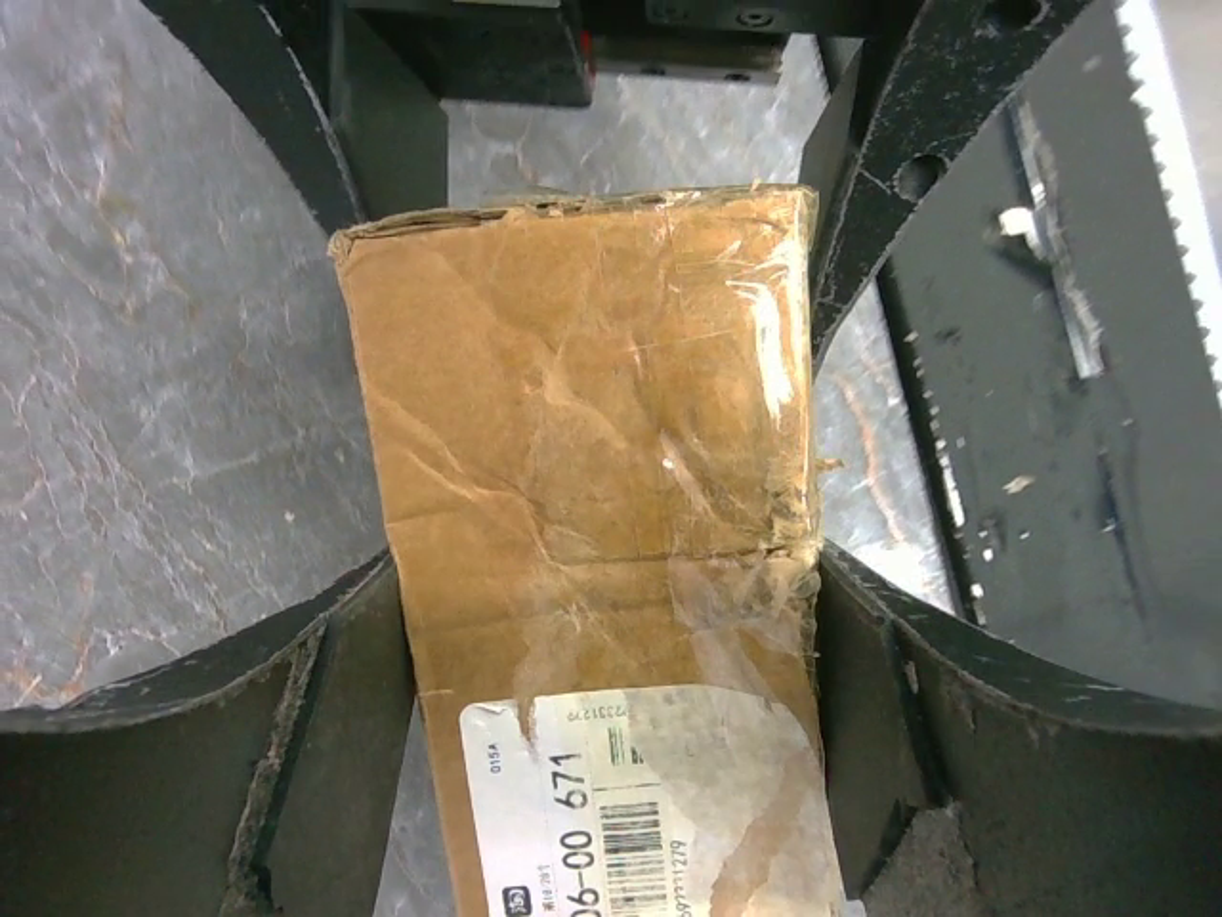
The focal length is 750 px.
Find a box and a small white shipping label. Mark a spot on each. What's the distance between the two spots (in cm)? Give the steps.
Box: pixel (583, 367), depth ≈ 11.6 cm
Small white shipping label: pixel (646, 801), depth ≈ 13.2 cm
Gap in the image plane ≈ 7.5 cm
Depth gap = 13.2 − 11.6 = 1.6 cm
Distance = √(gap in the image plane² + depth gap²) = √(7.5² + 1.6²) = 7.7 cm
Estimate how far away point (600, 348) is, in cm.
11.5
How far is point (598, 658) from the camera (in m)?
0.127
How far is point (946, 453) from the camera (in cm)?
27.3
